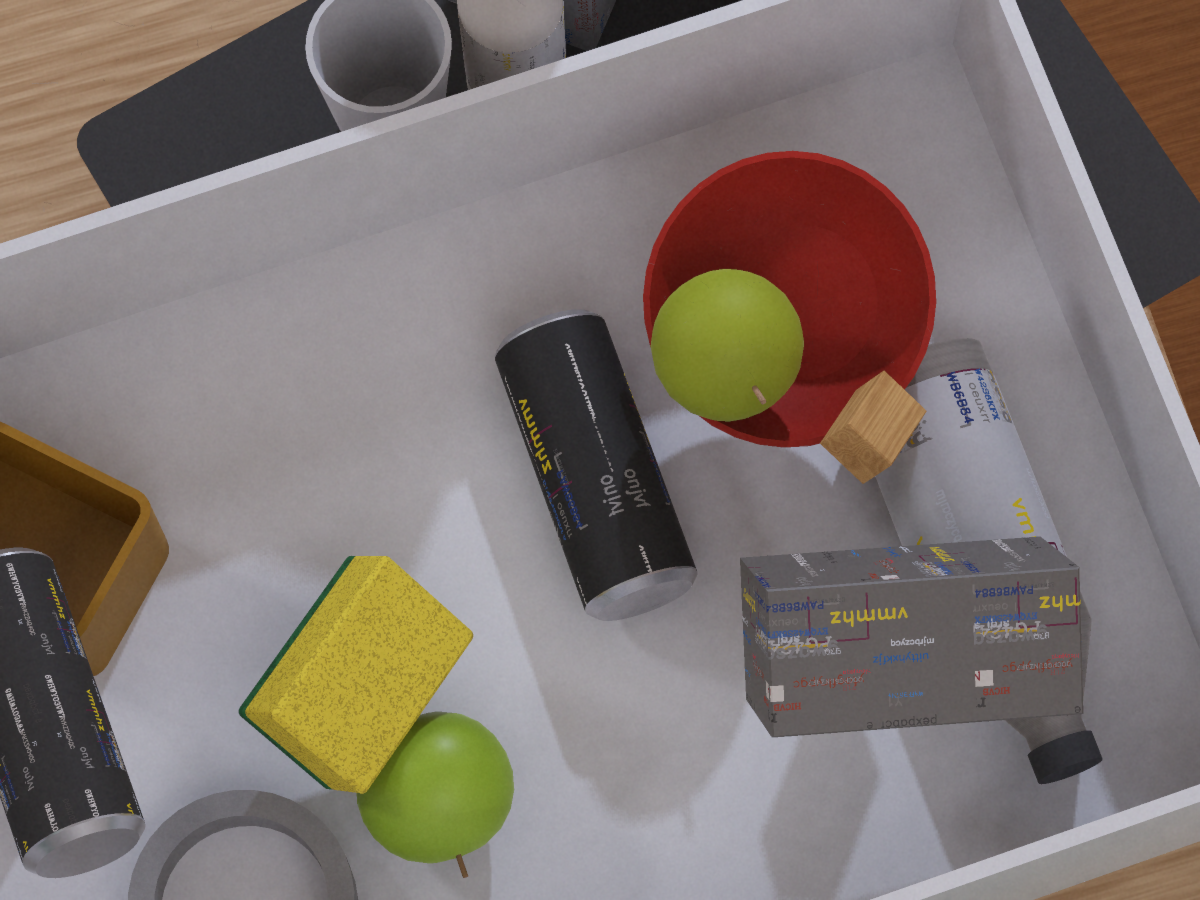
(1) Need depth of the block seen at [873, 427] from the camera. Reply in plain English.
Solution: The image puts the block seen at [873, 427] at a depth of 5.2 feet.
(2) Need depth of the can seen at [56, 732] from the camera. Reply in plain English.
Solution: The image puts the can seen at [56, 732] at a depth of 5.0 feet.
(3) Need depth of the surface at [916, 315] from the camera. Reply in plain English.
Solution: The image puts the surface at [916, 315] at a depth of 5.3 feet.
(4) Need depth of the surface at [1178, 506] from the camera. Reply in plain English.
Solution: The image puts the surface at [1178, 506] at a depth of 5.3 feet.
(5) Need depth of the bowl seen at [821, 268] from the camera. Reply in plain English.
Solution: The image puts the bowl seen at [821, 268] at a depth of 5.4 feet.
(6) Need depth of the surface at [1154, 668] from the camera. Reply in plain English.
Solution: The image puts the surface at [1154, 668] at a depth of 5.5 feet.
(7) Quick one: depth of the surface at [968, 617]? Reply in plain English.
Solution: In this image, the depth of the surface at [968, 617] is roughly 5.0 feet.
